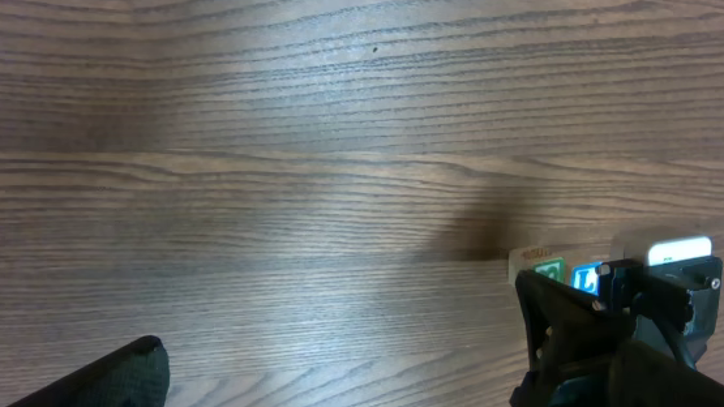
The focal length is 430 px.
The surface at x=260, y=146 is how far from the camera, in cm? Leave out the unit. 26.6
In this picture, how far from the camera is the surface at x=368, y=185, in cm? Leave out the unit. 29.1
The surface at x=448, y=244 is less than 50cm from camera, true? yes
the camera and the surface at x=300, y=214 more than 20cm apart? yes
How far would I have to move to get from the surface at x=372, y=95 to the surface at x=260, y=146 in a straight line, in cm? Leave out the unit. 7.8
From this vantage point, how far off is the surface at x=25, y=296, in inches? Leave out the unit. 10.0
